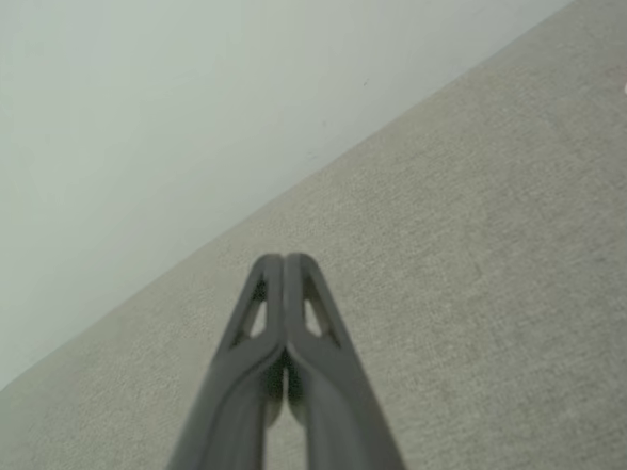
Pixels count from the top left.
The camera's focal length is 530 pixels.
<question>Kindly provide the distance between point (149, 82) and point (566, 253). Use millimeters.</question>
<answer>About 536 millimeters</answer>
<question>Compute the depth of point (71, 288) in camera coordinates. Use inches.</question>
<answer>About 31.7 inches</answer>
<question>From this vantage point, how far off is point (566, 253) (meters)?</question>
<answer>About 0.226 meters</answer>
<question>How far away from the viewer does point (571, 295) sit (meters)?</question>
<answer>About 0.212 meters</answer>
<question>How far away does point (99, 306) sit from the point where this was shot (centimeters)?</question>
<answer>About 82.5 centimeters</answer>
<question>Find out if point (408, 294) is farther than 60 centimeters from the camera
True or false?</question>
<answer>False</answer>
